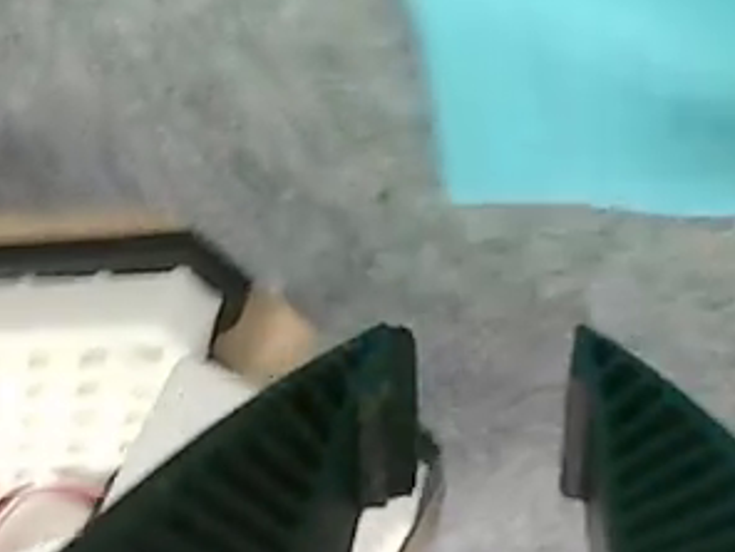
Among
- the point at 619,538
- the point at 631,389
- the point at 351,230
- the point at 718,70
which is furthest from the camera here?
the point at 351,230

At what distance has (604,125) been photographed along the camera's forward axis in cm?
16.9

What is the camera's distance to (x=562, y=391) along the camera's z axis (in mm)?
211

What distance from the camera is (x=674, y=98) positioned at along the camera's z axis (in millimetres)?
163

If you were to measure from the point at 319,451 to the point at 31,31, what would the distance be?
0.335ft

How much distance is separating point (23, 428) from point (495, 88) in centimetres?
11.6

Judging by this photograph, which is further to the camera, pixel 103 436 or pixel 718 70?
pixel 103 436

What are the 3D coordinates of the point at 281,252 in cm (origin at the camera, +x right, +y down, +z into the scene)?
(-1.5, -0.4, 20.3)

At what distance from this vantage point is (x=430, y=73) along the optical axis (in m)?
0.171

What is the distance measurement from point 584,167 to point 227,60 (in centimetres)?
5.9

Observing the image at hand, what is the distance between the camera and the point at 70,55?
0.184 metres

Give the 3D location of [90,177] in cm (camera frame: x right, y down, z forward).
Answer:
(-4.8, -1.7, 20.0)

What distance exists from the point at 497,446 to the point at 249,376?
2.00 inches

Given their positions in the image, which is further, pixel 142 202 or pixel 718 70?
pixel 142 202

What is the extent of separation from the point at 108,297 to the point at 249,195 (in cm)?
3.5

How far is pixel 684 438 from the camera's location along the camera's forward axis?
0.360 feet

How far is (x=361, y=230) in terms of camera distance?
0.196 metres

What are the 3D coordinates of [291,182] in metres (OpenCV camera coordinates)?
(-0.013, -0.016, 0.192)

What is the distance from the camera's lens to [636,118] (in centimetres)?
16.7

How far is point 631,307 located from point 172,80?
86 mm

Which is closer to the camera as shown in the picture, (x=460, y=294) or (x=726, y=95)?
(x=726, y=95)

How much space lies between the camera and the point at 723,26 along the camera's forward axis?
154 millimetres

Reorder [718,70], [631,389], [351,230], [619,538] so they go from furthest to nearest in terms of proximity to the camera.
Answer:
[351,230], [718,70], [631,389], [619,538]
